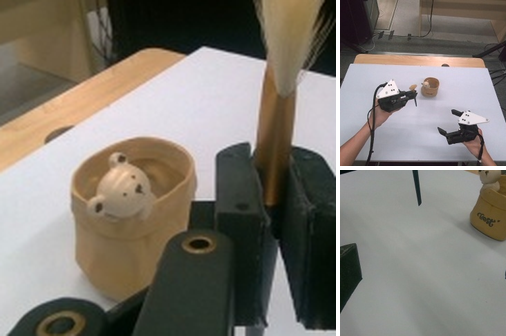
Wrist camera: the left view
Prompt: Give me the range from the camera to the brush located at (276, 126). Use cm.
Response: Maybe 9.2 centimeters.

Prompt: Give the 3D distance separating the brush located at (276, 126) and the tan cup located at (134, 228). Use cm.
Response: About 15.7 centimeters, straight-line.

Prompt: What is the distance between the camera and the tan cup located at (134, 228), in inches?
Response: Estimated at 9.3 inches.

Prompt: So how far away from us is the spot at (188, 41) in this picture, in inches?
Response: 51.7 inches, roughly.

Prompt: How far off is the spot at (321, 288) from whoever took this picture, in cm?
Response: Estimated at 7.8 centimeters.

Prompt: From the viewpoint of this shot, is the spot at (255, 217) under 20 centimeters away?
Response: Yes.

